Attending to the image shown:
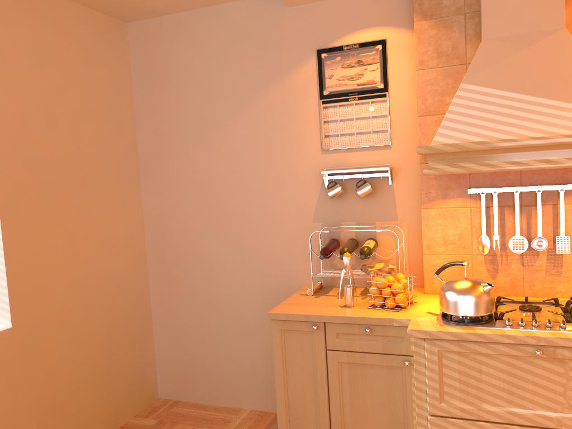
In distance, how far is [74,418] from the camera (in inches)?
114

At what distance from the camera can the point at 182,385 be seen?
141 inches

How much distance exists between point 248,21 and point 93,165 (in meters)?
1.33

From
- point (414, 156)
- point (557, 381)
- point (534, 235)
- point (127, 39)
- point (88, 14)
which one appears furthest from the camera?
point (127, 39)

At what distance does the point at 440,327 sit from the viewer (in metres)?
2.18

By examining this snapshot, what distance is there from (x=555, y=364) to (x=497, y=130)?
39.0 inches

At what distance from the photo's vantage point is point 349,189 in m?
3.00

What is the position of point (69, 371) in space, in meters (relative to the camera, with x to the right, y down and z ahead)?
(-1.26, 0.91, 2.87)

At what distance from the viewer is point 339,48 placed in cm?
293

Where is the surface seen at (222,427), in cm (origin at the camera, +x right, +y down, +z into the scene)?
(-41, 136, 317)

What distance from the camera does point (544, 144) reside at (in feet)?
6.50

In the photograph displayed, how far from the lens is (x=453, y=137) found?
217 centimetres

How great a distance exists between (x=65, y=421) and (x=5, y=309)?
2.57 feet

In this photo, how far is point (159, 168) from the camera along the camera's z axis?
346 centimetres

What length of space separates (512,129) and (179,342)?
8.51ft

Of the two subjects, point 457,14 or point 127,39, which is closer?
point 457,14

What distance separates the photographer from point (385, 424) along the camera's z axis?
245 cm

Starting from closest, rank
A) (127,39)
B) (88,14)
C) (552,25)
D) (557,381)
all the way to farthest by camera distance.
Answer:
(557,381) < (552,25) < (88,14) < (127,39)

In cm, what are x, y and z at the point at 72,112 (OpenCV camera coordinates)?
(-127, -61, 295)

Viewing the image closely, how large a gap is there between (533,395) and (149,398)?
101 inches

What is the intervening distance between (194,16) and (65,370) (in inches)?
91.8

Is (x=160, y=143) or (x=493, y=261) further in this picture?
(x=160, y=143)

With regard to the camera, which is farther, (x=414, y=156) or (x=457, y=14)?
(x=414, y=156)
